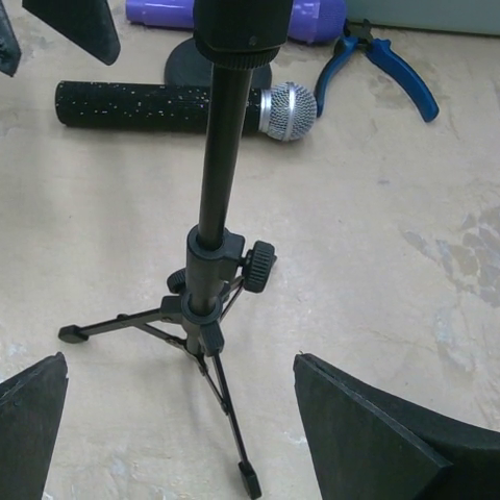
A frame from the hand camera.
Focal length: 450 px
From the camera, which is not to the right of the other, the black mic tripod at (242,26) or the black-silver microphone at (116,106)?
the black-silver microphone
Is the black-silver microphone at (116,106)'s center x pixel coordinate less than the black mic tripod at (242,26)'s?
yes
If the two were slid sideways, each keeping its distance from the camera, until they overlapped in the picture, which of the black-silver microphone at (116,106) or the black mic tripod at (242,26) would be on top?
the black mic tripod
